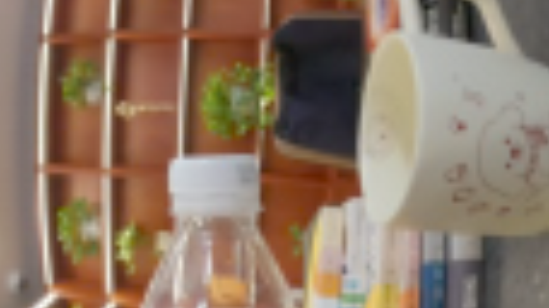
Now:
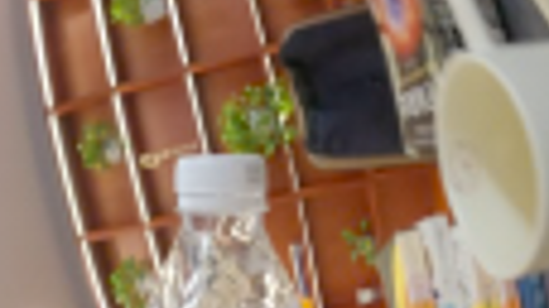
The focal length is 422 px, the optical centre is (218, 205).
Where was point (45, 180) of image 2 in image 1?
[21, 103]
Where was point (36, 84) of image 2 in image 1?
[38, 9]
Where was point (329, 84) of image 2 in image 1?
[312, 77]
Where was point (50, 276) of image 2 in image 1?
[1, 197]
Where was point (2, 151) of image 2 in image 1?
out of view
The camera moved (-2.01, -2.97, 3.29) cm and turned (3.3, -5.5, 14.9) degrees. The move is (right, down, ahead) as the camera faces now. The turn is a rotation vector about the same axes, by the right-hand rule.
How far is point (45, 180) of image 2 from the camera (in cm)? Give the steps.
Same point in image 1: (21, 103)
Lens distortion: too large to triangulate
Depth by eye: about 244.4 cm
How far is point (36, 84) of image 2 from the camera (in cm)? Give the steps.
Same point in image 1: (38, 9)
Lens distortion: too large to triangulate
Depth by eye: about 242.8 cm
